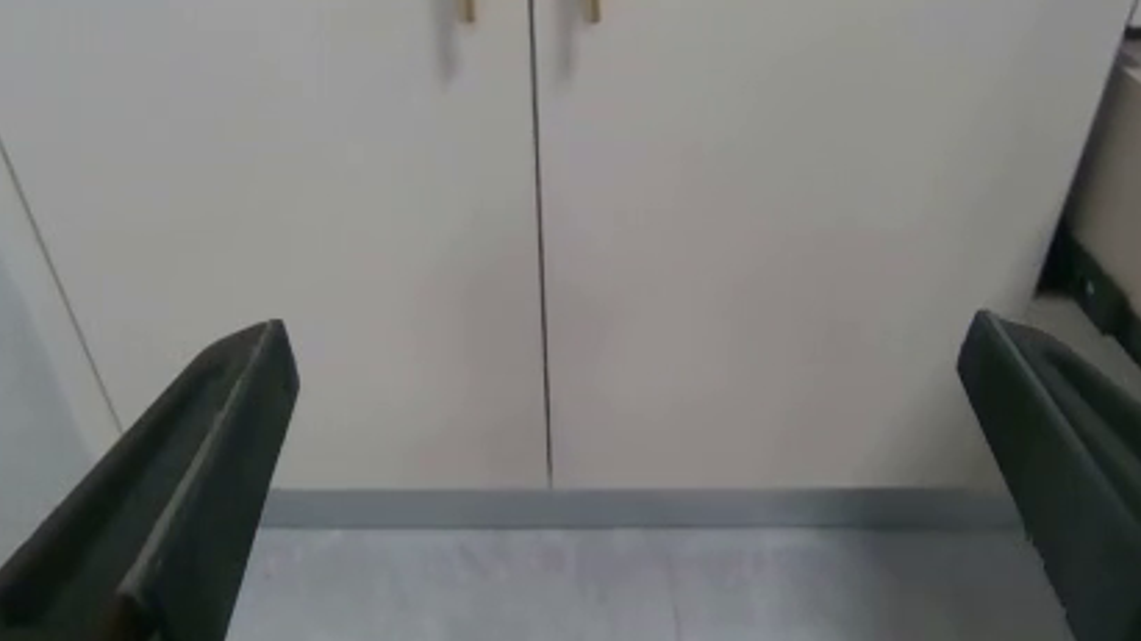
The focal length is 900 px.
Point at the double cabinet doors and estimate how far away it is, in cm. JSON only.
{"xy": [792, 181], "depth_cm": 68.9}
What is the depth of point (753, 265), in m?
0.74
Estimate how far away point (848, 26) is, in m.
0.61
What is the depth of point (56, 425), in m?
0.79
